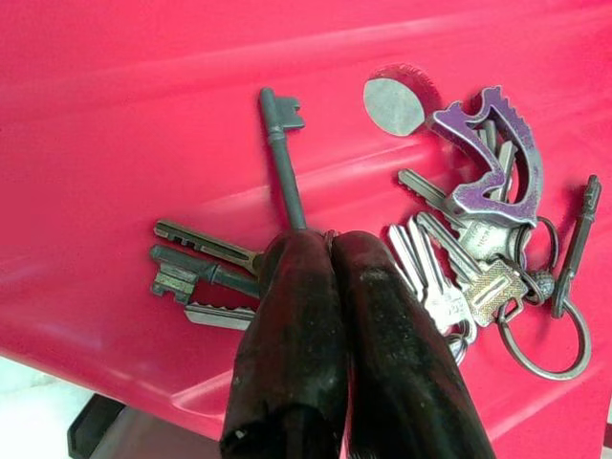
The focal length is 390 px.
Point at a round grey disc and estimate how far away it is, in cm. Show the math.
Pixel: (394, 107)
Opposite edges: (367, 81), (415, 128)
Size in the image = sqrt((415 - 367)^2 + (128 - 81)^2) = 67 px
Real size ≈ 2.5 cm
Depth = focal length * real size / size in the image = 390 * 2.5 / 67 = 14.6 cm
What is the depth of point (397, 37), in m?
0.148
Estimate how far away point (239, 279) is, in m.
0.113
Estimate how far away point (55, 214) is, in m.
0.106
